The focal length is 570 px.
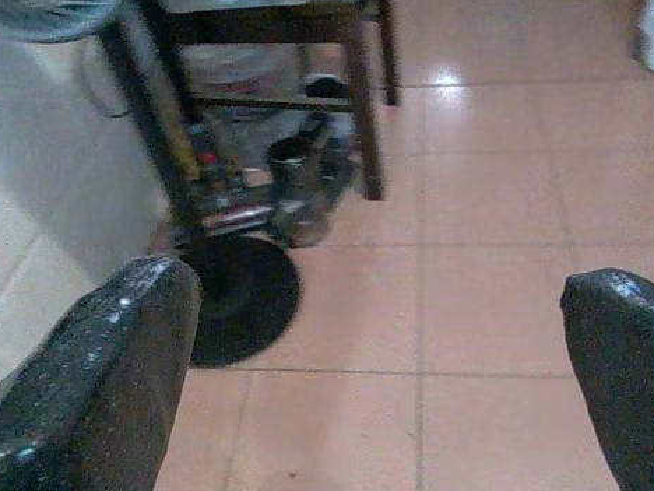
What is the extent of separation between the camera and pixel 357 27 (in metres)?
0.895

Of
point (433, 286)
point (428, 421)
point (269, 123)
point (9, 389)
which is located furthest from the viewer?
point (269, 123)

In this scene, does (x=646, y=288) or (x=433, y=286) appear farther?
(x=433, y=286)

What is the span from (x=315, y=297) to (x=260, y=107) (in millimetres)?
361

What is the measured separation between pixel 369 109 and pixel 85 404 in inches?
38.86

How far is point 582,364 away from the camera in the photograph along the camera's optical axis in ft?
0.311

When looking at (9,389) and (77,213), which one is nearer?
(9,389)

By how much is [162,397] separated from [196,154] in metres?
1.066

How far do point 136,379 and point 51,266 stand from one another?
2.907 ft

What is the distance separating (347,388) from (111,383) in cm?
86.0

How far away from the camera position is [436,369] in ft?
2.940

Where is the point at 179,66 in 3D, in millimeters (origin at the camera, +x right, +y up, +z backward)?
(-252, 306, -986)

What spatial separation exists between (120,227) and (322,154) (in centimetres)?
39.3

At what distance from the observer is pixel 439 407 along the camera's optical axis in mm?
858

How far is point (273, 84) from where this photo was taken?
112.9 cm

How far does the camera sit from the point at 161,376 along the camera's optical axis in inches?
3.33

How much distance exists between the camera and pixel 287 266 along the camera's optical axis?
1.043 metres

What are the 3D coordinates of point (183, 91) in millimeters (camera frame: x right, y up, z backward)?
(-253, 273, -1021)

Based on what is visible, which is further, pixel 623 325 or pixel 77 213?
pixel 77 213

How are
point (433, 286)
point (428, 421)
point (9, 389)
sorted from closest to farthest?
point (9, 389)
point (428, 421)
point (433, 286)

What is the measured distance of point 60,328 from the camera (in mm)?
75

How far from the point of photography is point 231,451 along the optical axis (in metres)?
0.866

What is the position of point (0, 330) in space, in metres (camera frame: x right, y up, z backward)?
(-0.436, -0.114, -0.769)
